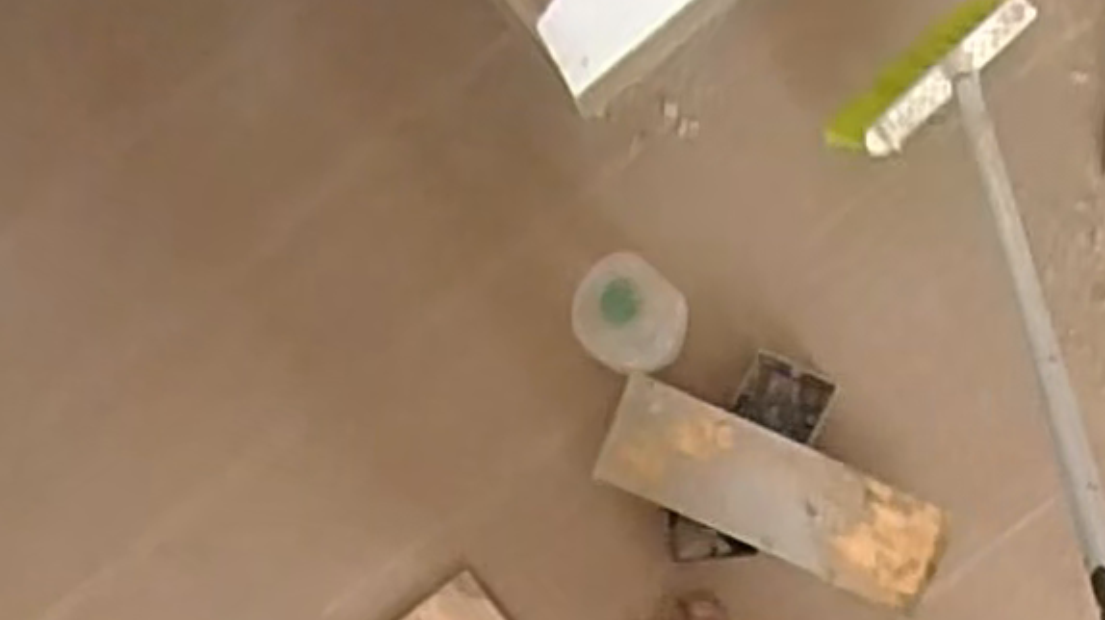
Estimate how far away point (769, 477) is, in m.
1.080
